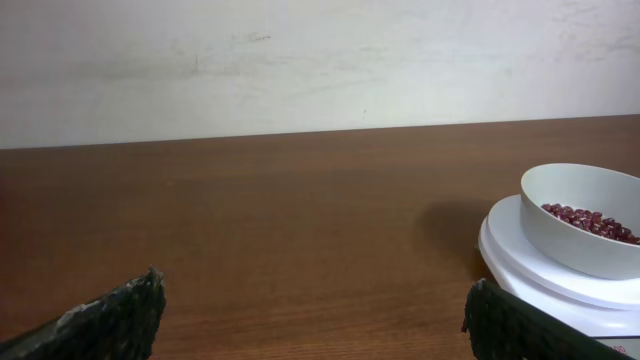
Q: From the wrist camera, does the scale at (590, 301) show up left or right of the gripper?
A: Right.
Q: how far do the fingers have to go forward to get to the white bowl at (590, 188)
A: Approx. 0.207 metres.
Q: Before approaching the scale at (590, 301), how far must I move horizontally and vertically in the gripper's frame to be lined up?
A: 0.208 metres right / 0.120 metres down.
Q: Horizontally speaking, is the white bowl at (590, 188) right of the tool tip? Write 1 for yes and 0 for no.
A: 1
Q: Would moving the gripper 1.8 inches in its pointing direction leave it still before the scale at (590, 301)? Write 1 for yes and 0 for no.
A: 1
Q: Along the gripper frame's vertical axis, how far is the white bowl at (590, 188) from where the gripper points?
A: 0.072 metres down.
